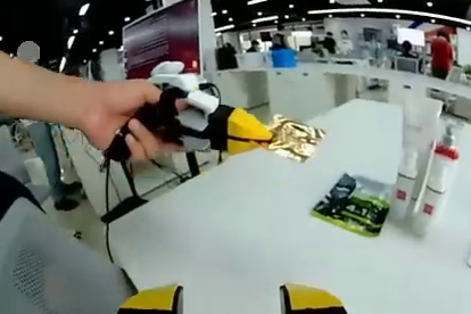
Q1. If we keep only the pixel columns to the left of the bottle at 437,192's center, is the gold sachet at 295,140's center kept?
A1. Yes.

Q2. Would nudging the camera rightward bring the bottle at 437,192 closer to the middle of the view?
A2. Yes.

